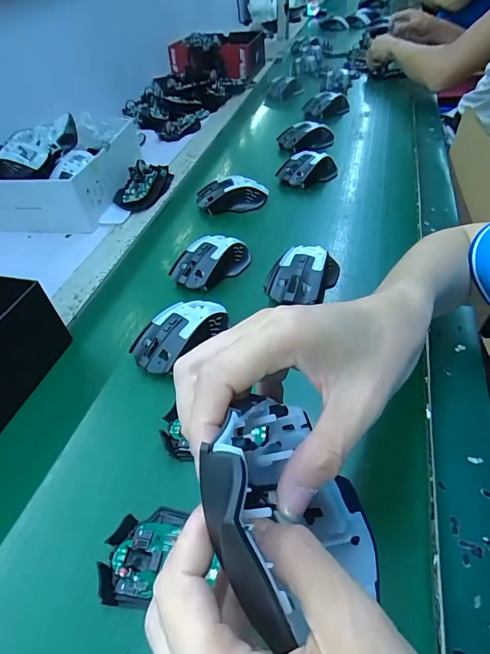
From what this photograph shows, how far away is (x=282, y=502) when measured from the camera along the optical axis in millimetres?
155

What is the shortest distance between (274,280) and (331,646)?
1.247 feet

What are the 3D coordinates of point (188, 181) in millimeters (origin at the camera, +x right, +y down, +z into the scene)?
(-105, -270, 735)

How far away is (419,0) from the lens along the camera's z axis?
1.360 m

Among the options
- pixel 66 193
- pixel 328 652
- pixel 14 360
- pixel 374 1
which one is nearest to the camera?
pixel 328 652

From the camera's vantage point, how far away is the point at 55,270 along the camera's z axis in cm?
57.2

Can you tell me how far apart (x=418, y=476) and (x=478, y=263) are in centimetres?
18.0

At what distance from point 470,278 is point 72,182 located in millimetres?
525

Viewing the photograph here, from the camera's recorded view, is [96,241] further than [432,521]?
Yes

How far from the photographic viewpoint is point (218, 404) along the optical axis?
152 millimetres

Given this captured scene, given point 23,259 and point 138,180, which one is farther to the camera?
point 138,180

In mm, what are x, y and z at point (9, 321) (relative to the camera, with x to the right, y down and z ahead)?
(-227, -5, 380)

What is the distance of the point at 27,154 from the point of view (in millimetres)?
604

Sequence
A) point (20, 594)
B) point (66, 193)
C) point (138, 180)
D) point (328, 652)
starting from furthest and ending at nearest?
point (138, 180)
point (66, 193)
point (20, 594)
point (328, 652)

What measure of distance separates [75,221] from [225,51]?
74.1 centimetres

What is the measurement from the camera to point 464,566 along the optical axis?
0.884 feet

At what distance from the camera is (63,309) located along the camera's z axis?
0.497m

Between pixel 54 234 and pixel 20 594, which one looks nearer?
pixel 20 594

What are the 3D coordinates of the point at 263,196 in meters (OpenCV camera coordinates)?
(0.029, -0.208, 0.628)

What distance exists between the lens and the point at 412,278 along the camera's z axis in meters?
0.244

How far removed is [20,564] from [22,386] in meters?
0.164

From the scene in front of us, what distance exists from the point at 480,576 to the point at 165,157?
2.988ft

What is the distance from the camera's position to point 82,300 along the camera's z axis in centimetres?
50.6
